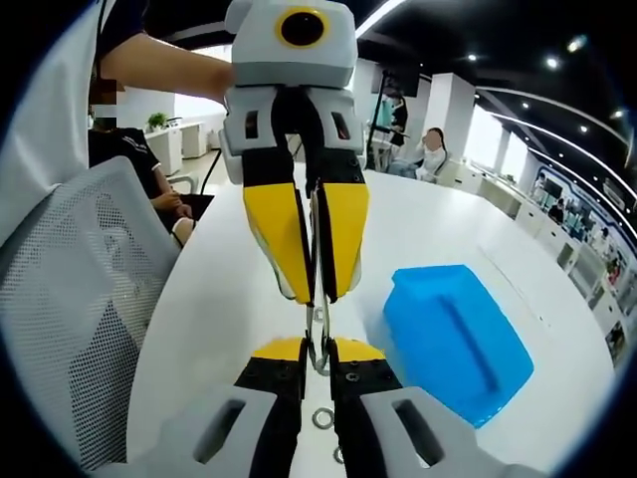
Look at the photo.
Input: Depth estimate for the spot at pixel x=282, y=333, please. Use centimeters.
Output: approx. 18.2 cm
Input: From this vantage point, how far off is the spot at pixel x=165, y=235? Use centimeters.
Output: approx. 22.6 cm
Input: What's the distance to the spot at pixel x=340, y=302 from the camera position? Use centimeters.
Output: approx. 22.5 cm
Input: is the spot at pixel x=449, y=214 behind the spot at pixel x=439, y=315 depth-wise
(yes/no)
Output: yes
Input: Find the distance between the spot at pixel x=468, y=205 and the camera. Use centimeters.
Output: approx. 64.9 cm
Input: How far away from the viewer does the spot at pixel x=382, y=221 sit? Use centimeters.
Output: approx. 40.3 cm
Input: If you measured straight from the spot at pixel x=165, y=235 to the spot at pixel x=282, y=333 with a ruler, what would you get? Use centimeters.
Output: approx. 20.2 cm
